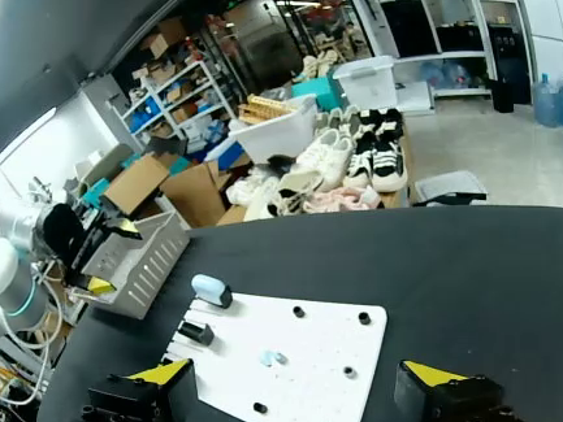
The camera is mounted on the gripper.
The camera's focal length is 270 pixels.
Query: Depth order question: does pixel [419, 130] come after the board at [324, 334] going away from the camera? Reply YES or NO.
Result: YES
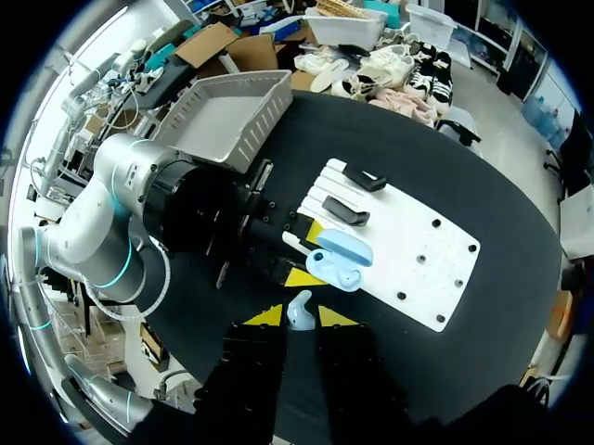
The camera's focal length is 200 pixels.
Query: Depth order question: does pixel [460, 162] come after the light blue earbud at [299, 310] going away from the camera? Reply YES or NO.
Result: YES
